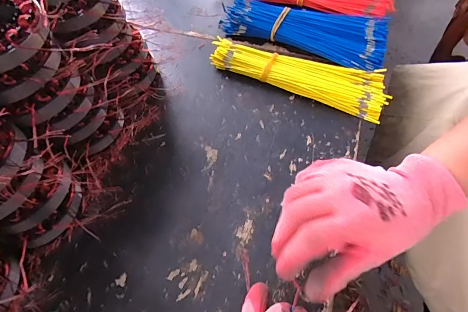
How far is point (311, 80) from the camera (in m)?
0.456
